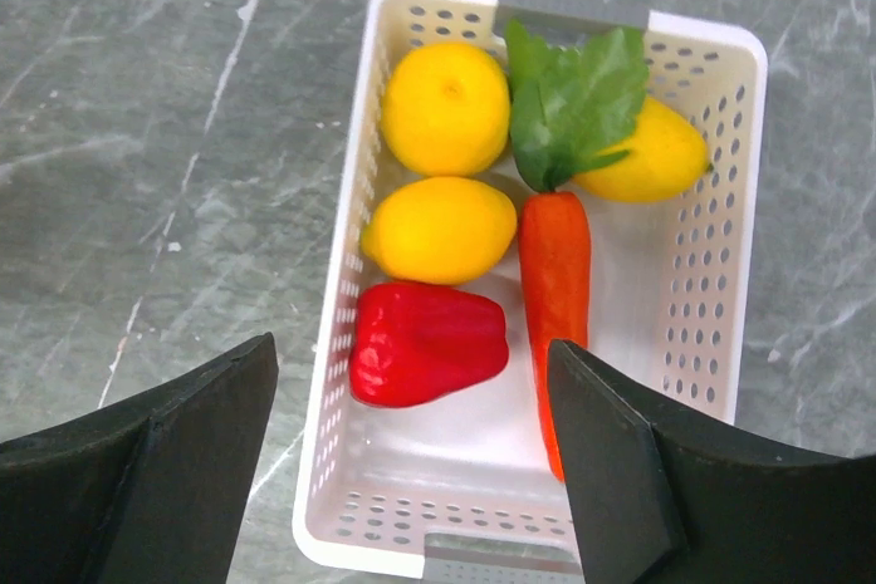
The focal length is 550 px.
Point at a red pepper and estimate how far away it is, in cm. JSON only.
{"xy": [432, 346], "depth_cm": 28.4}
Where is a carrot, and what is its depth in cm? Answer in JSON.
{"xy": [554, 229], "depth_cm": 30.7}
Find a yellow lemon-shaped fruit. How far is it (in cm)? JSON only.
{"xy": [444, 118], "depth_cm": 28.7}
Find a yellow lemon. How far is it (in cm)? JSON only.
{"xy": [661, 168], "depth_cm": 30.0}
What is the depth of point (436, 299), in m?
0.295
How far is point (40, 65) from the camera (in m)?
0.351
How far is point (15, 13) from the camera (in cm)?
35.3
